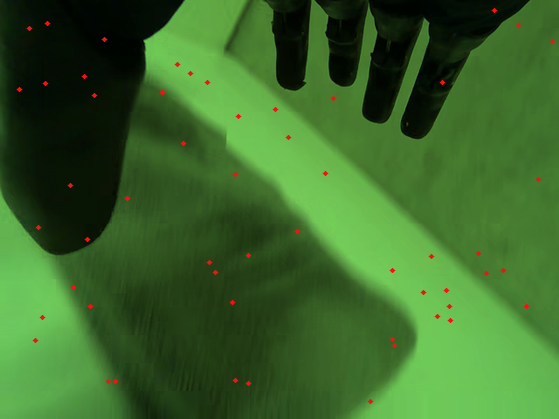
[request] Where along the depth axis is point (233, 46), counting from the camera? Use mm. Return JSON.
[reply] {"value_mm": 897}
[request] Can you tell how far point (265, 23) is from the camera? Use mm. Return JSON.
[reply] {"value_mm": 827}
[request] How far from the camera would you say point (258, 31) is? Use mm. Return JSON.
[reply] {"value_mm": 845}
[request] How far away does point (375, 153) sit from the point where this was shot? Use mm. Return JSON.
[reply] {"value_mm": 682}
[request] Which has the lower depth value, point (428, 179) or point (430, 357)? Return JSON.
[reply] {"value": "point (430, 357)"}
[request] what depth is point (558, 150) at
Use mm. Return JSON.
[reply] {"value_mm": 510}
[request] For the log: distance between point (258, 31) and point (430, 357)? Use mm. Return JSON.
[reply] {"value_mm": 790}
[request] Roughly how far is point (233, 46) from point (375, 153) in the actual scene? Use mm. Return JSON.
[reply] {"value_mm": 491}
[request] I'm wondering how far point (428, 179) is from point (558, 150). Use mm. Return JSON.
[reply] {"value_mm": 189}
